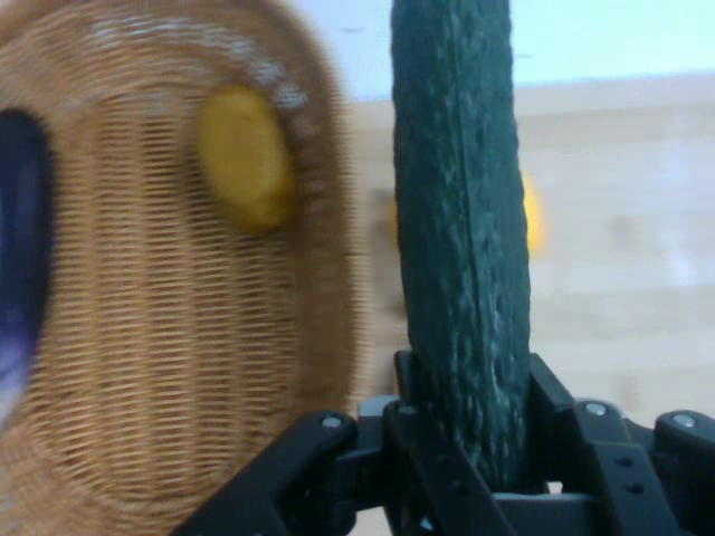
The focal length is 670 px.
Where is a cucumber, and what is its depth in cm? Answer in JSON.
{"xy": [460, 235], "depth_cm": 15.0}
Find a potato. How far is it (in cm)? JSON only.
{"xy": [245, 158], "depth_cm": 37.9}
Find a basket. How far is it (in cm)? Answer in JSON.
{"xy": [146, 335], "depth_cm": 41.6}
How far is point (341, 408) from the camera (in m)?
0.364
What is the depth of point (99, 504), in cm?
39.8
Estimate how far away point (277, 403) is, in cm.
40.3
